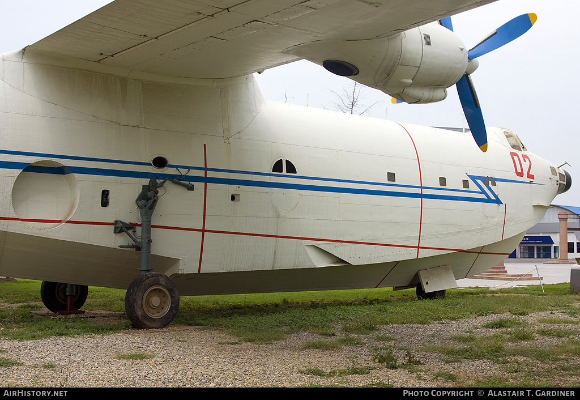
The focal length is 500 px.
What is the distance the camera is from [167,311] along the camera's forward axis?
7.19 m

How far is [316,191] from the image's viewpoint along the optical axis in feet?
29.1

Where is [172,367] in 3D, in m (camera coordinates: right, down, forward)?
(-1.20, 1.71, 5.05)

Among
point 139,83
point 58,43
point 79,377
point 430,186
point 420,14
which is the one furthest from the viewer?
point 430,186

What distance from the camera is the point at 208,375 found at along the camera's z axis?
4.82 m

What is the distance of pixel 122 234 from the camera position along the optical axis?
731 centimetres

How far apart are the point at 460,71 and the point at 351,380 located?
470 centimetres

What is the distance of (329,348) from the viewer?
21.0 feet

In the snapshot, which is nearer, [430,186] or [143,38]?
[143,38]

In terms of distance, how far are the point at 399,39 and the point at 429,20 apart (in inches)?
36.5

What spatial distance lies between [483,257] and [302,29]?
8283 mm

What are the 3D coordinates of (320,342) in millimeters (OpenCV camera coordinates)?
(414, 1911, 6660)

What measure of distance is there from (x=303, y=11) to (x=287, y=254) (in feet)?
14.5

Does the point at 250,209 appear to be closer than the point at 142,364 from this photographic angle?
No

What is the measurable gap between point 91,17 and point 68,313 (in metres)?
5.56

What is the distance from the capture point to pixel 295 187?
864cm

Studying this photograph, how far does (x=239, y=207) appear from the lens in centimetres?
809

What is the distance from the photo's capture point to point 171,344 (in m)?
6.18

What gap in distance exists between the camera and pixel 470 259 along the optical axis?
456 inches

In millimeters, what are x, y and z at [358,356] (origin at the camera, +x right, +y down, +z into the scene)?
(834, 1890, 6012)

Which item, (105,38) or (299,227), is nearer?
(105,38)

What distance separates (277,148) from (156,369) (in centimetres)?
464

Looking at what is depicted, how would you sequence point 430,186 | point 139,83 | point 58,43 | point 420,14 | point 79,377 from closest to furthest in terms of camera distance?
point 79,377, point 420,14, point 58,43, point 139,83, point 430,186
